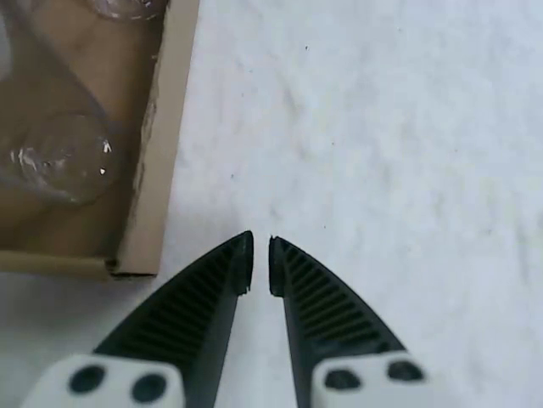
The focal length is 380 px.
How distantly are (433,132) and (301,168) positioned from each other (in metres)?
0.061

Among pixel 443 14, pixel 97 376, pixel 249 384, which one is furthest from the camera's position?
pixel 443 14

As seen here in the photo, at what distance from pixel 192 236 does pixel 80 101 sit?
7.3cm

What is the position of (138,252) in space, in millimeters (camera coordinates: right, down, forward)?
(-42, 14, 114)

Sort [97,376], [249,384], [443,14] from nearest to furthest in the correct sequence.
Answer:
[97,376] < [249,384] < [443,14]

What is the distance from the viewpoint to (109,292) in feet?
0.481

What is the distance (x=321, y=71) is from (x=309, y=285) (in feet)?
0.340

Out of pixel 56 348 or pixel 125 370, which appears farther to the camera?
pixel 56 348

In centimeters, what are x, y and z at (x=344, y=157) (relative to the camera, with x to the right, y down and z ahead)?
(2.8, -2.0, 16.4)

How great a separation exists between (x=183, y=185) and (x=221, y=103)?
0.130ft

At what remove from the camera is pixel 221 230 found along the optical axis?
153 millimetres

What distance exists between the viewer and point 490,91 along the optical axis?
0.573 feet

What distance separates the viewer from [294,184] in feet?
0.523

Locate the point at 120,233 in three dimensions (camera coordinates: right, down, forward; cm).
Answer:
(-6.3, 1.1, 15.0)

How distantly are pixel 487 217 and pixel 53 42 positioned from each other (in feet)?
0.651

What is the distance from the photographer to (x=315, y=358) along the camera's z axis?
8.4cm

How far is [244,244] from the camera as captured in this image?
126mm

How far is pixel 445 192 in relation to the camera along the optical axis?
0.163 metres

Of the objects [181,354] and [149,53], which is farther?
[149,53]

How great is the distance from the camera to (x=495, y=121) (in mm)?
172

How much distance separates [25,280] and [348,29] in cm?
17.2

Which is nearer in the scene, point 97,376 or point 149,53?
point 97,376

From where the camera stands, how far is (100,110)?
0.158m
